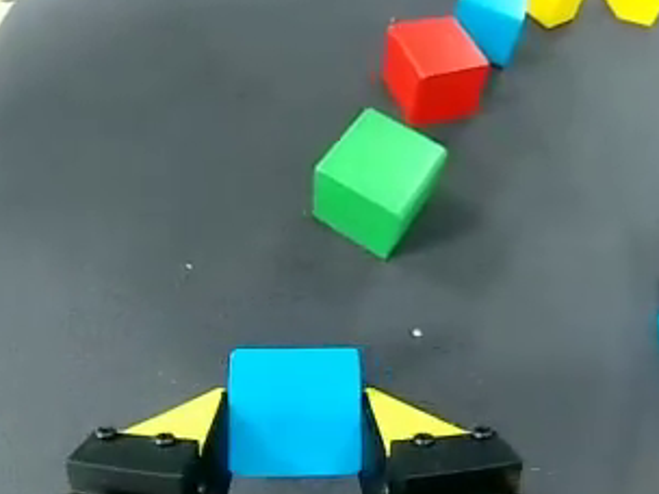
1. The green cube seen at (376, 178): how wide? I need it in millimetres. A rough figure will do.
31 mm wide.
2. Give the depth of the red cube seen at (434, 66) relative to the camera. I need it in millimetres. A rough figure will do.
About 151 mm.
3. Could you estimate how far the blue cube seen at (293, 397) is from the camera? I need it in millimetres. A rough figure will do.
About 96 mm.
